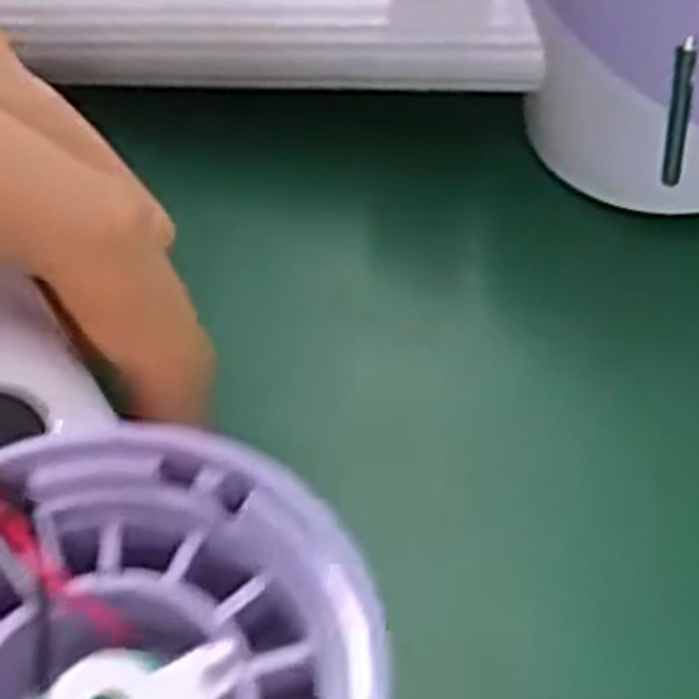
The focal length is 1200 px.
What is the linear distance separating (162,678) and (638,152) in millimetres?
142

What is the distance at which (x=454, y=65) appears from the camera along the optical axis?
236mm

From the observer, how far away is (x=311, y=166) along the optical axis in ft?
0.870

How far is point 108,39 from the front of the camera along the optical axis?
0.242 metres

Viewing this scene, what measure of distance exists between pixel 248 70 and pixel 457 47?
4.4 centimetres

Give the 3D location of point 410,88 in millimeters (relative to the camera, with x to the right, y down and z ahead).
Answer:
(12, -54, 244)

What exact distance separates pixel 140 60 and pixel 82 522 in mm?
125

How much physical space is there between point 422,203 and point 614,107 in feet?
0.172

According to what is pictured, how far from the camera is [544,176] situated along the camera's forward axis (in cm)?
25.6

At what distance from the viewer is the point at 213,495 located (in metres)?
0.149

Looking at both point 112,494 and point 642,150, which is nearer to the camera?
point 112,494

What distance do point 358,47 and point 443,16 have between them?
1.9cm

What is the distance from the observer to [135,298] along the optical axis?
0.175 metres

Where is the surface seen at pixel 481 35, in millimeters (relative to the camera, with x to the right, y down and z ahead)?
(25, -60, 229)

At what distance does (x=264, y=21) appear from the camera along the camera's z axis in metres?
0.231

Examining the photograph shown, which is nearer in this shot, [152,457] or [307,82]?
[152,457]

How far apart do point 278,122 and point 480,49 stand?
0.051 m

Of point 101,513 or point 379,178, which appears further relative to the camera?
point 379,178

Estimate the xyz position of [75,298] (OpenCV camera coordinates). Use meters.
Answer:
(-0.039, -0.007, 0.172)

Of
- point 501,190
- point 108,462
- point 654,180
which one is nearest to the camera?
point 108,462

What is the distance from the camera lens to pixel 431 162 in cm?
26.1

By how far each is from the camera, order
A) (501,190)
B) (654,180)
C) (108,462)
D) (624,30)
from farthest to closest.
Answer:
1. (501,190)
2. (654,180)
3. (624,30)
4. (108,462)

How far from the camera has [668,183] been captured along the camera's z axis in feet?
0.769
